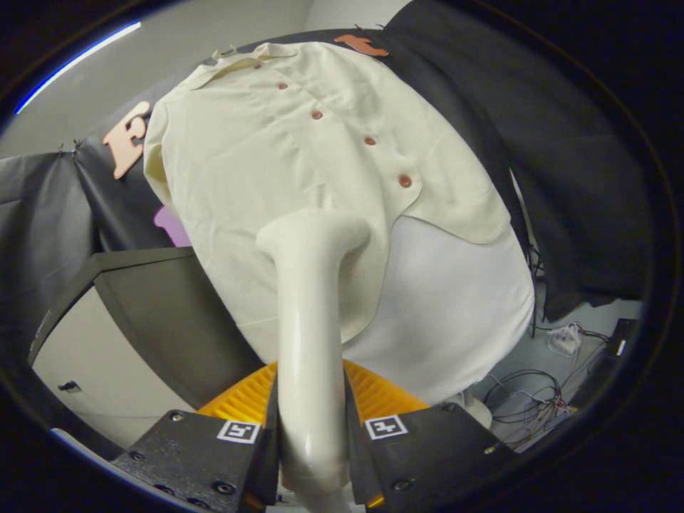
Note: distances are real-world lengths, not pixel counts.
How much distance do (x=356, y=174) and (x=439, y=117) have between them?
0.183m

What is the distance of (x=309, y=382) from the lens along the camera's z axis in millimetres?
97

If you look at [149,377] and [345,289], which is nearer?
[149,377]

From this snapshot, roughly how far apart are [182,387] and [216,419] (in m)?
0.094

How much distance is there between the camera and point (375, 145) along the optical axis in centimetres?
26.3

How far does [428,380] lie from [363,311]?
0.454 feet

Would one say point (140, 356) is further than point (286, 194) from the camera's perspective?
No

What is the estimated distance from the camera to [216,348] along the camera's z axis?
7.17 inches

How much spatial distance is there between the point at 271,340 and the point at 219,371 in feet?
0.268

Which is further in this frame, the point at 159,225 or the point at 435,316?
the point at 159,225

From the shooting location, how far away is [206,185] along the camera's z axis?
232 mm

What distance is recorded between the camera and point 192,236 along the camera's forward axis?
0.229m

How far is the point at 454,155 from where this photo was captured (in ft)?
0.862

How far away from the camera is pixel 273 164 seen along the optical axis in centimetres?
24.5

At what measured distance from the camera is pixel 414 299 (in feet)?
0.833

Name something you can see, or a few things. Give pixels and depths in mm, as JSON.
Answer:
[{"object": "garment steamer", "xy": [308, 314], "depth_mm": 127}, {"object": "shirt", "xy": [280, 163], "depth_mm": 246}]

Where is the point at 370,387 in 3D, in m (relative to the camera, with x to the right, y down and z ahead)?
(0.017, 0.077, 0.103)

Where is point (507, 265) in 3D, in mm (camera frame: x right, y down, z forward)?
(229, 11, 262)
